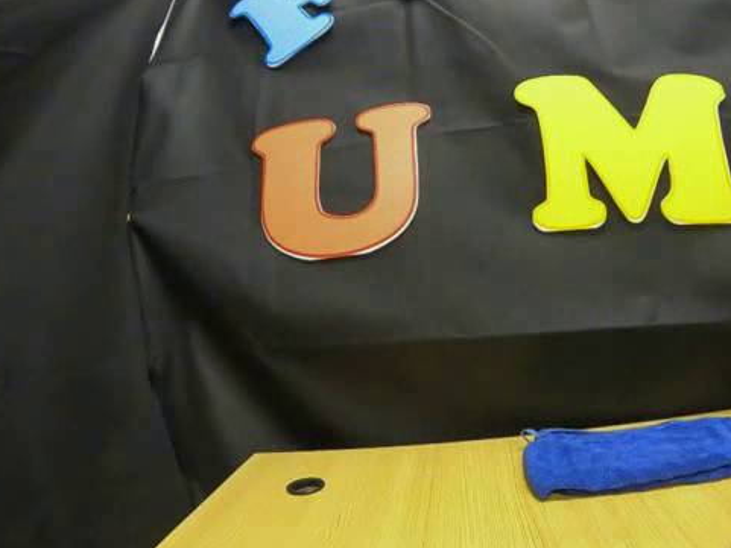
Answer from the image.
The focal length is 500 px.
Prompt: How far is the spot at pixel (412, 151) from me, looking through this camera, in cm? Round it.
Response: 76 cm.

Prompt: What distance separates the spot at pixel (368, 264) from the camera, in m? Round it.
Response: 0.74 m.

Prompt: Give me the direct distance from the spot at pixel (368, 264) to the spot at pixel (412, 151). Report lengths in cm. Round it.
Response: 22 cm.

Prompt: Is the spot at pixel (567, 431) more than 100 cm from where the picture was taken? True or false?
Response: False.

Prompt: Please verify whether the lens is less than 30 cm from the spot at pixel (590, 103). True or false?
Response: False.

